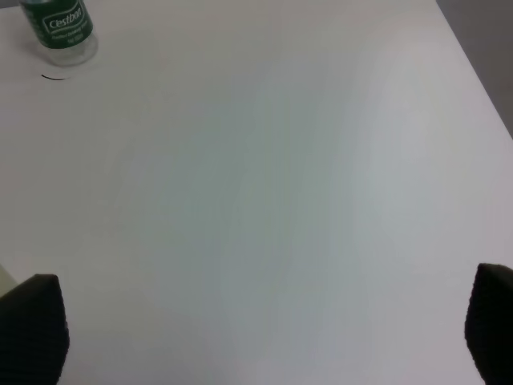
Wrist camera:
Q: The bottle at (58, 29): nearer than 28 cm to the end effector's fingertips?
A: No
